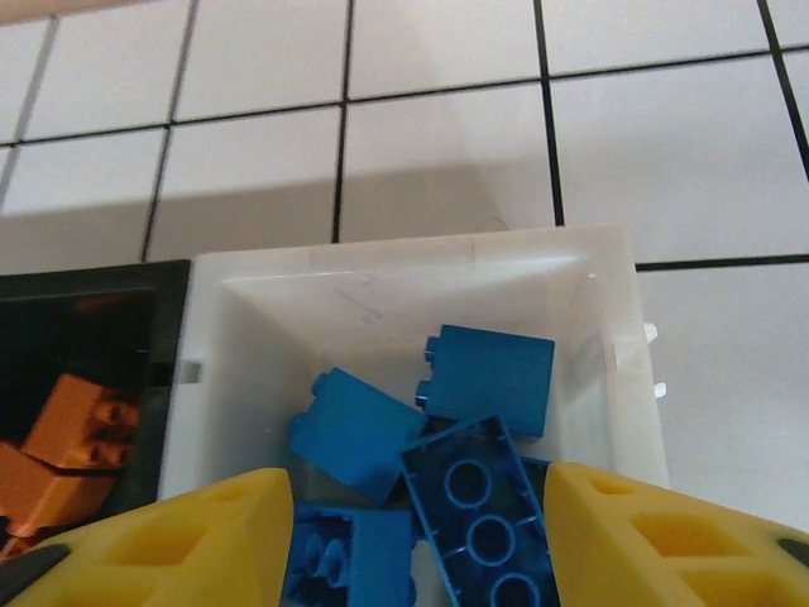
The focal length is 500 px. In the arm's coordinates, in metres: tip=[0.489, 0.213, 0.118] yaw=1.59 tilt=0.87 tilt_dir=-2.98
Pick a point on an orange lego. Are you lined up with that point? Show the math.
Orange lego: at (82, 429)
Spot straight below the gripper: (447, 500)
Gap right in the image ≈ -0.136 m
Gap up in the image ≈ 0.028 m
Image right, in the arm's axes = (cos(yaw), sin(yaw)) = (cos(1.59), sin(1.59)) = (-0.019, 1.000)
Image up, in the arm's axes = (-sin(yaw), cos(yaw)) = (-1.000, -0.019)
Move = gap right · image right + gap up · image up = -0.136 · (-0.019, 1.000) + 0.028 · (-1.000, -0.019) = (-0.025, -0.137) m
New position = tip + move = (0.489, 0.213) + (-0.025, -0.137) = (0.464, 0.076) m
Distance to move = √((-0.025)² + (-0.137)²) = 0.139 m
Lined up (within 0.02 m)? 0.139 ≥ 0.02, so no
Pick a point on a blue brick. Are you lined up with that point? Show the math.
Blue brick: at (487, 372)
Spot straight below the gripper: (447, 500)
Gap right in the image ≈ 0.014 m
Gap up in the image ≈ 0.040 m
Image right, in the arm's axes = (cos(yaw), sin(yaw)) = (cos(1.59), sin(1.59)) = (-0.019, 1.000)
Image up, in the arm's axes = (-sin(yaw), cos(yaw)) = (-1.000, -0.019)
Move = gap right · image right + gap up · image up = 0.014 · (-0.019, 1.000) + 0.040 · (-1.000, -0.019) = (-0.040, 0.013) m
New position = tip + move = (0.489, 0.213) + (-0.040, 0.013) = (0.449, 0.226) m
Distance to move = √((-0.040)² + 0.013²) = 0.042 m
Lined up (within 0.02 m)? 0.042 ≥ 0.02, so no
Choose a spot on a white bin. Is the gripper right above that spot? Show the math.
White bin: at (276, 316)
Spot straight below the gripper: (447, 500)
Gap right in the image ≈ -0.050 m
Gap up in the image ≈ 0.056 m
Image right, in the arm's axes = (cos(yaw), sin(yaw)) = (cos(1.59), sin(1.59)) = (-0.019, 1.000)
Image up, in the arm's axes = (-sin(yaw), cos(yaw)) = (-1.000, -0.019)
Move = gap right · image right + gap up · image up = -0.050 · (-0.019, 1.000) + 0.056 · (-1.000, -0.019) = (-0.055, -0.051) m
New position = tip + move = (0.489, 0.213) + (-0.055, -0.051) = (0.434, 0.162) m
Distance to move = √((-0.055)² + (-0.051)²) = 0.075 m
Lined up (within 0.02 m)? 0.075 ≥ 0.02, so no
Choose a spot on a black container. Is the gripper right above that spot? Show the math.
Black container: at (105, 325)
Spot straight below the gripper: (447, 500)
Gap right in the image ≈ -0.115 m
Gap up in the image ≈ 0.059 m
Image right, in the arm's axes = (cos(yaw), sin(yaw)) = (cos(1.59), sin(1.59)) = (-0.019, 1.000)
Image up, in the arm's axes = (-sin(yaw), cos(yaw)) = (-1.000, -0.019)
Move = gap right · image right + gap up · image up = -0.115 · (-0.019, 1.000) + 0.059 · (-1.000, -0.019) = (-0.057, -0.116) m
New position = tip + move = (0.489, 0.213) + (-0.057, -0.116) = (0.432, 0.097) m
Distance to move = √((-0.057)² + (-0.116)²) = 0.129 m
Lined up (within 0.02 m)? 0.129 ≥ 0.02, so no
